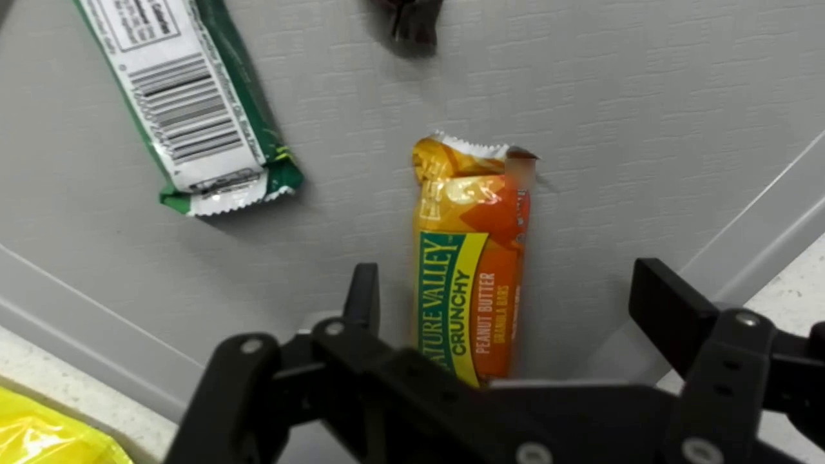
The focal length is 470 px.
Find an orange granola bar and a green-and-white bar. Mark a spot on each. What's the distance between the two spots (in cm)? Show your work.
Orange granola bar: at (470, 258), depth ~ 17.1 cm
Green-and-white bar: at (186, 116), depth ~ 15.5 cm
Gap in the image plane ~ 10.7 cm
Depth gap = 17.1 - 15.5 = 1.6 cm
Total distance = sqrt(gap in the image plane**2 + depth gap**2) = sqrt(10.7**2 + 1.6**2) = 10.8 cm
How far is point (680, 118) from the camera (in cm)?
18.1
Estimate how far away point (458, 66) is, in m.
0.17
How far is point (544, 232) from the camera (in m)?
0.20
